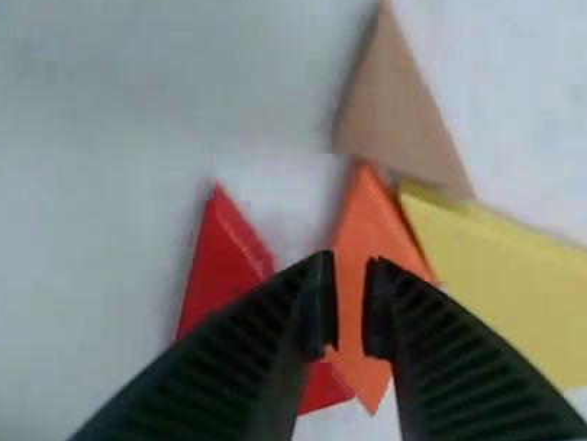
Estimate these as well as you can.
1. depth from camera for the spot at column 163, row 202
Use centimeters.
approximately 15.9 cm
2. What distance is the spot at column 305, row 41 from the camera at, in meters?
approximately 0.132 m
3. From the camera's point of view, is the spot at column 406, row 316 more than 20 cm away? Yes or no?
no
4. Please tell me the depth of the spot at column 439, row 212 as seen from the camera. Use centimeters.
approximately 14.1 cm
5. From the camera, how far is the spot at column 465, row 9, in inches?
approximately 4.9 in
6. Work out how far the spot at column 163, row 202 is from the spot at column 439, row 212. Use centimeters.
approximately 6.5 cm
